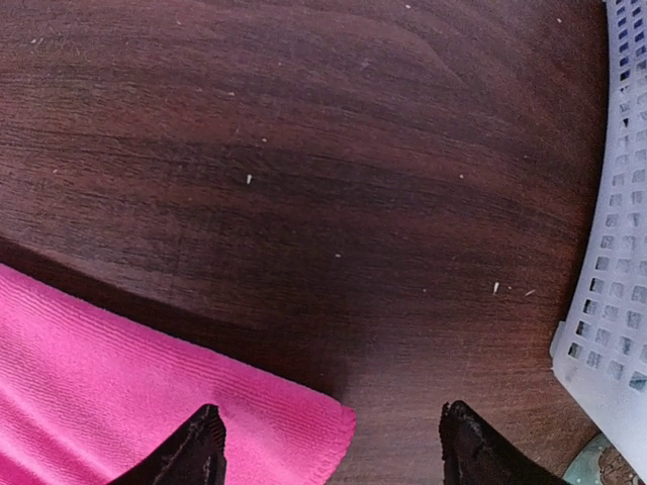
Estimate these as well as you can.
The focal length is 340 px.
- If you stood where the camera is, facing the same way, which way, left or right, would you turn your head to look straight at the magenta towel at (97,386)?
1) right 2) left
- 2) left
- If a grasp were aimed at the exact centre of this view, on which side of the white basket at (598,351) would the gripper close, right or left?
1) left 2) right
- 1) left
